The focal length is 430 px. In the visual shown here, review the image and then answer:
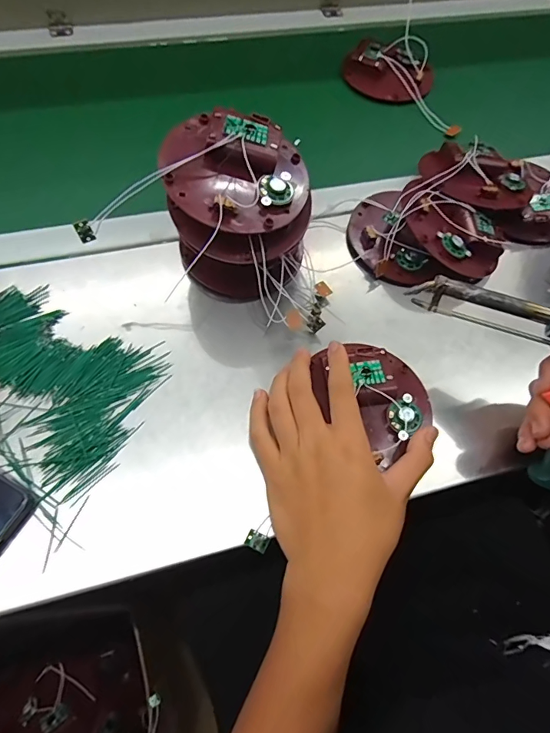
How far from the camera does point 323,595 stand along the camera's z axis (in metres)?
0.281

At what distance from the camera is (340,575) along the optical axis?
283 mm

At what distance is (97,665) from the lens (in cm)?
67.0

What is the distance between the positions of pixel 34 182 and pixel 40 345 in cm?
30.0

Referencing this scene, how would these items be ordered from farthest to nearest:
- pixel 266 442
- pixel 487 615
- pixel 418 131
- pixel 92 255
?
1. pixel 418 131
2. pixel 92 255
3. pixel 487 615
4. pixel 266 442

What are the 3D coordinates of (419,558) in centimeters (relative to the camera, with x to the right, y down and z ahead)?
(14.1, 18.8, 42.1)

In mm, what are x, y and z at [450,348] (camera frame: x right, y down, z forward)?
(168, -17, 412)

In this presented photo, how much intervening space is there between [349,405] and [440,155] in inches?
12.90

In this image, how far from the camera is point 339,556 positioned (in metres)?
0.287

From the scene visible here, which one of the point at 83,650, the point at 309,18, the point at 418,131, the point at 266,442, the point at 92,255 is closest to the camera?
the point at 266,442

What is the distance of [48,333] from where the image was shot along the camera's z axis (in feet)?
1.248

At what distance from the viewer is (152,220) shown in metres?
0.438

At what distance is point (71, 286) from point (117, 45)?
0.382m

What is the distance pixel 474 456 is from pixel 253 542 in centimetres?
21.5

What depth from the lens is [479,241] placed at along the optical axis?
1.374ft

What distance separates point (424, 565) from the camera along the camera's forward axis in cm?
41.6

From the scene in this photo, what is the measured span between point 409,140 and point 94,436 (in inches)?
20.61

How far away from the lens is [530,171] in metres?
0.502

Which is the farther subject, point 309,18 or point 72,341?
point 309,18

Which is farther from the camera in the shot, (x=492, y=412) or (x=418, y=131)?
(x=418, y=131)

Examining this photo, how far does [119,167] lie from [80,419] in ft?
1.246

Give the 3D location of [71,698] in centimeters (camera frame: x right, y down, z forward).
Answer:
(-28.4, 46.5, 60.2)

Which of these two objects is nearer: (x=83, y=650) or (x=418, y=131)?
(x=418, y=131)
